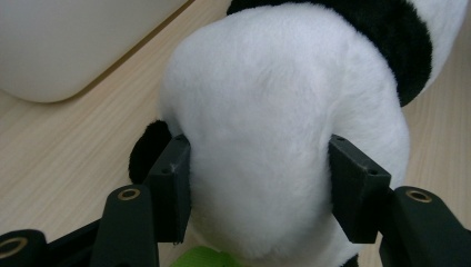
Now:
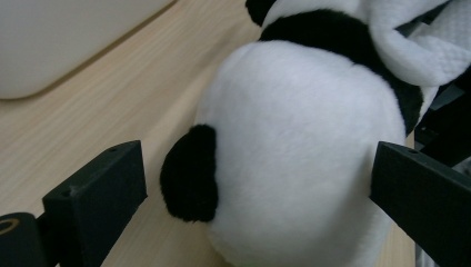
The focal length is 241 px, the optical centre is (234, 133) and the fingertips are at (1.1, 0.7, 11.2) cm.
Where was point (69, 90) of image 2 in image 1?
[104, 90]
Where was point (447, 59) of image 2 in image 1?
out of view
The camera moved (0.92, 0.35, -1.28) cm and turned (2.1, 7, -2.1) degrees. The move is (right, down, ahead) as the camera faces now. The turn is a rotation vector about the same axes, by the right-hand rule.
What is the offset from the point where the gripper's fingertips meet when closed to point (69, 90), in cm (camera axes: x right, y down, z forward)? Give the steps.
In image 1: (104, 90)
Lens distortion: small
Without the rotation = (104, 90) rotated by (-2.1, -7, 2.1) degrees = (66, 90)
Parallax in x = 66 - 69 = -3 px, too small to triangulate
Estimated depth ~ 20.1 cm
Right of the camera = (x - centre x) * depth / focal length = (69 - 234) * 20.1 / 241 = -13.8 cm
Down from the camera = (y - centre y) * depth / focal length = (90 - 133) * 20.1 / 241 = -3.6 cm
From the fingertips = (right, down, depth) - fingertips = (-13.8, -3.6, 20.1) - (1.1, 0.7, 11.2) = (-14.9, -4.3, 8.9) cm
Would closing now pinch that exact spot? no
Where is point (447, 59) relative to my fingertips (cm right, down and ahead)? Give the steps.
In image 1: out of view, so can't triangulate
Estimated depth ~ 13.0 cm
Right of the camera = (x - centre x) * depth / focal length = (447 - 234) * 13.0 / 241 = 11.5 cm
Down from the camera = (y - centre y) * depth / focal length = (59 - 133) * 13.0 / 241 = -4.0 cm
From the fingertips = (right, down, depth) - fingertips = (11.5, -4.0, 13.0) - (1.1, 0.7, 11.2) = (10.4, -4.7, 1.8) cm
Would closing now pinch that exact spot? no
